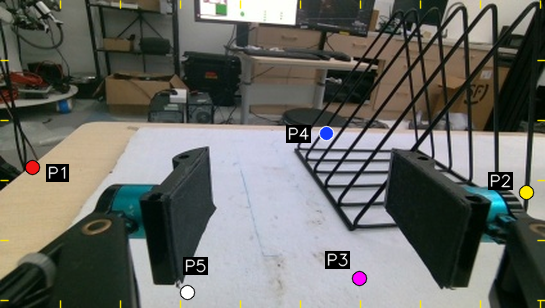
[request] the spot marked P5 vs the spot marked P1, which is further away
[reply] The spot marked P1, it's more distant.
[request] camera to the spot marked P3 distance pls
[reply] 18.1 centimeters, roughly.
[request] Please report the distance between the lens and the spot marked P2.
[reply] The camera is 25.5 centimeters from the spot marked P2.
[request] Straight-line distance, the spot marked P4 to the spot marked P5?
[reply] Looks like 33.1 centimeters.
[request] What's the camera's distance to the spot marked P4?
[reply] That's 44.1 centimeters.
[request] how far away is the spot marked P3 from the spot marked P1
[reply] Around 34.2 centimeters.
